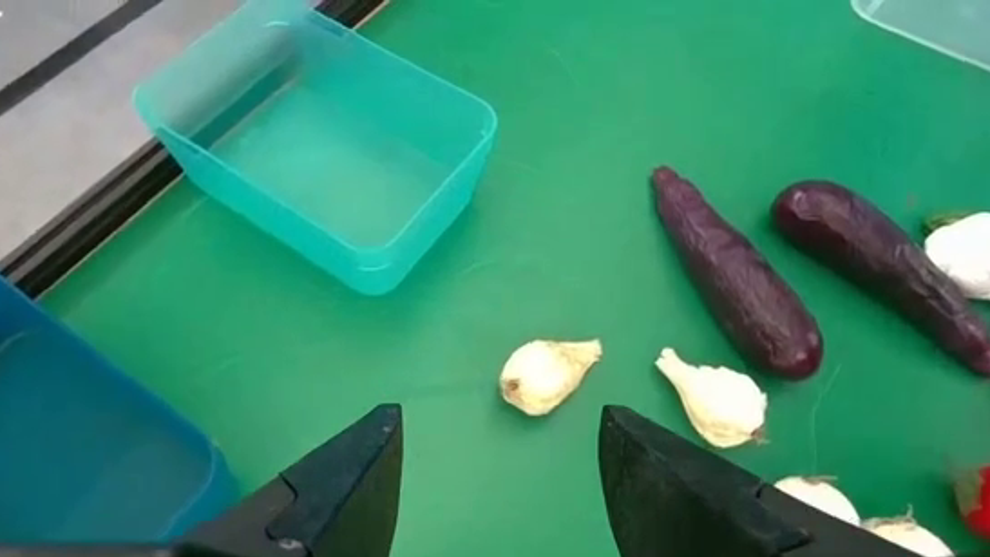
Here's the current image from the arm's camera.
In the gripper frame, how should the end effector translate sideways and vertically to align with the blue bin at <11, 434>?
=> The gripper should go 23.9 cm left and 9.9 cm down.
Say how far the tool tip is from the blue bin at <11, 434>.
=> It's 30.9 cm.
